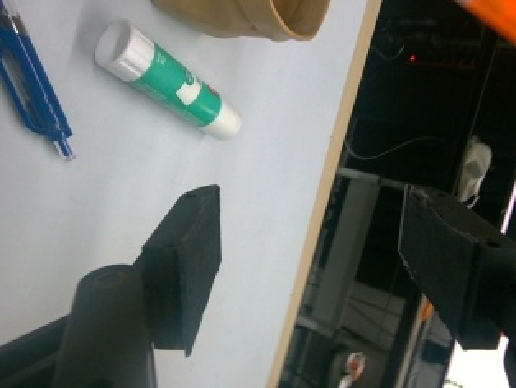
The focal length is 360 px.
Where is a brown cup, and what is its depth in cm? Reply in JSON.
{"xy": [252, 13], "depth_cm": 16.5}
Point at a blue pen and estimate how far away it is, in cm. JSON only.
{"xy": [22, 68], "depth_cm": 14.0}
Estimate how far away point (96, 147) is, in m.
0.184
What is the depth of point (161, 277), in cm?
7.3
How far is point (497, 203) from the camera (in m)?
1.616
